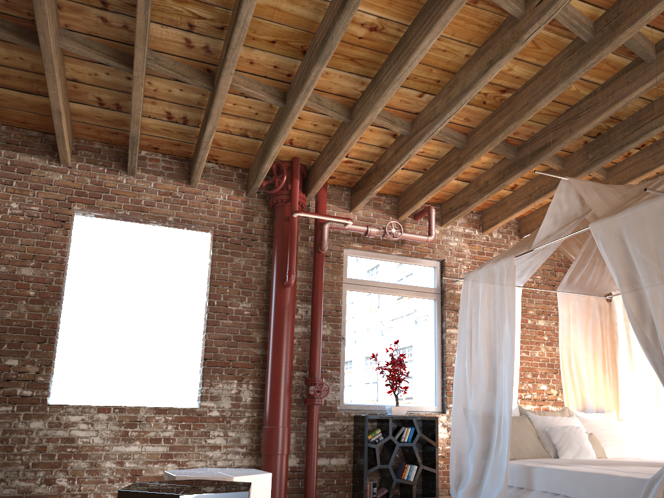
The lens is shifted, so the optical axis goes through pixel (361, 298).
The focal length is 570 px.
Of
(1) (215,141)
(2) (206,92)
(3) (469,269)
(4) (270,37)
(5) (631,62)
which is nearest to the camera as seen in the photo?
(4) (270,37)

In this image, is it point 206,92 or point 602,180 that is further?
point 602,180

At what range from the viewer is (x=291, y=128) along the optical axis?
480 centimetres

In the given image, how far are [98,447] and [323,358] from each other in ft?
7.37

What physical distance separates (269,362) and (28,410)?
2.08 meters

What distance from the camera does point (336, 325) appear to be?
613 cm

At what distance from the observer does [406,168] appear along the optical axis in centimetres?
605

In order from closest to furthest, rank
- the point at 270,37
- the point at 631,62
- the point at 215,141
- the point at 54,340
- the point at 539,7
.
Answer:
the point at 539,7
the point at 270,37
the point at 631,62
the point at 54,340
the point at 215,141

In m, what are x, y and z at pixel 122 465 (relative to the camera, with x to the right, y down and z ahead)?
(-2.11, 1.49, 5.08)

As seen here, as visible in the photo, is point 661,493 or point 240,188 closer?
point 661,493

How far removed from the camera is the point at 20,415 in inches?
191

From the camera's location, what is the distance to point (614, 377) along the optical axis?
19.2 feet

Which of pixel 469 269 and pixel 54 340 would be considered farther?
pixel 469 269

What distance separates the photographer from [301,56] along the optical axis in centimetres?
433

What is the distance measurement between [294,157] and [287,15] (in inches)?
77.0

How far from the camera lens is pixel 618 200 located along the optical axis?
4141 millimetres

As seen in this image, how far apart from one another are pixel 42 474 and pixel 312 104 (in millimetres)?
3851

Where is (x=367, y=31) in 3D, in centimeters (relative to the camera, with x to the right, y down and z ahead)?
(5, -190, 407)

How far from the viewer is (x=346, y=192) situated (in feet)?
21.3

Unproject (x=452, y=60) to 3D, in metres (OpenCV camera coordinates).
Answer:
(0.69, -1.82, 4.38)

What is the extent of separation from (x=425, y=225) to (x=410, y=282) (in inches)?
27.9

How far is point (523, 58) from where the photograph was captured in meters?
4.36

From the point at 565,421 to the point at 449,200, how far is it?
9.46 feet
